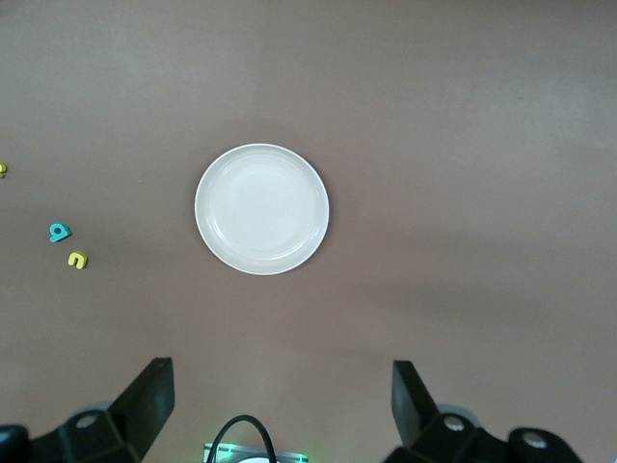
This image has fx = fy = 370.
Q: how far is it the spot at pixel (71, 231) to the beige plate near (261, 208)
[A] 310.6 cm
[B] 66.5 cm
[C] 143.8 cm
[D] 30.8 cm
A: [D]
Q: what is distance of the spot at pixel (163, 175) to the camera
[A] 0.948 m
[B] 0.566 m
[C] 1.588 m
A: [B]
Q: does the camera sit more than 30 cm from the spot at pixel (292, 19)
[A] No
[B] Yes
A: [B]
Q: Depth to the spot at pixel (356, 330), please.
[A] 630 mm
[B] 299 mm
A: [A]
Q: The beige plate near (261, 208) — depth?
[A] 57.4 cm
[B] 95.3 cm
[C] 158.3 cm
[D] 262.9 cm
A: [A]
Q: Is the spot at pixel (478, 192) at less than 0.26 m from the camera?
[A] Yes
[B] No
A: [B]
